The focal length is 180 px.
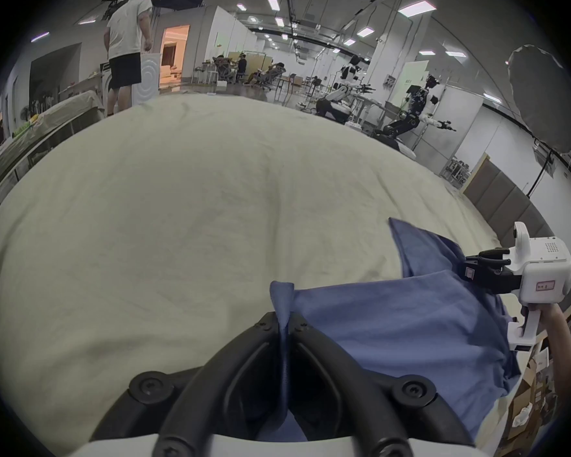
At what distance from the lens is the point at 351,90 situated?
294.3 cm

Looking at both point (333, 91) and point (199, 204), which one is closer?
point (199, 204)

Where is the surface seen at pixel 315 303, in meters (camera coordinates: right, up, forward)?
(0.023, -0.059, 0.136)

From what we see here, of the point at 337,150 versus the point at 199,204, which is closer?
the point at 199,204

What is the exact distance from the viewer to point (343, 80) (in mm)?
2819

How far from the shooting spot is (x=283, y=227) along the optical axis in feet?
0.60

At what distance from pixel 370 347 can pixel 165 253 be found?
18.7cm

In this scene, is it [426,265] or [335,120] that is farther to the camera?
[335,120]

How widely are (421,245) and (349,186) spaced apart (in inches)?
5.90

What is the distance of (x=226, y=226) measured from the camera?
0.17 meters

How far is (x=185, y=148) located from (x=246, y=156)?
10.4 cm

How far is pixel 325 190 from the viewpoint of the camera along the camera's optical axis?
257 mm

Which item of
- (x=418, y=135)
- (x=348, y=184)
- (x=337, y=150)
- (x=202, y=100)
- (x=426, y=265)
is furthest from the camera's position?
(x=418, y=135)

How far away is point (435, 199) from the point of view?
452mm

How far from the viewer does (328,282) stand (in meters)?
0.15

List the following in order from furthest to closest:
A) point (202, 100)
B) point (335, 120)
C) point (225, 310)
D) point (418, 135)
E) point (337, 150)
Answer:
point (335, 120)
point (418, 135)
point (202, 100)
point (337, 150)
point (225, 310)

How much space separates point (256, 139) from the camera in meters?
0.33

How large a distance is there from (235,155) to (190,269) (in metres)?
0.20

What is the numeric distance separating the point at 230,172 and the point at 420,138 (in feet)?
12.77

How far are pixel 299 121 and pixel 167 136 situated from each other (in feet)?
1.40

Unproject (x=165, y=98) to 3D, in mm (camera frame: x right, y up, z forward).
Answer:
(-512, 564, 549)

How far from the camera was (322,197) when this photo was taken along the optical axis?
0.24 m

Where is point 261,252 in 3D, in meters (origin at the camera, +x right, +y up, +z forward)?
(-0.021, -0.021, 0.156)
